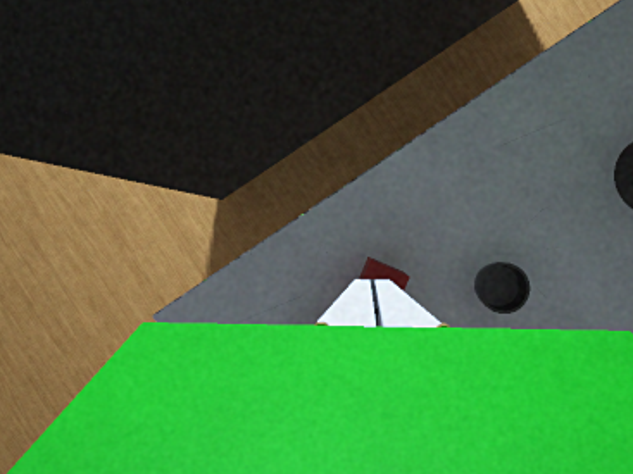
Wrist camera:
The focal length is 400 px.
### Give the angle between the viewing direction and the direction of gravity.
about 4 degrees

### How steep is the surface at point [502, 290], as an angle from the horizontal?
about 0 degrees

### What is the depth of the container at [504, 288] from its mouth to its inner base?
about 1.7 cm

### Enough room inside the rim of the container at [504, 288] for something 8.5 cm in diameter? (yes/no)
no

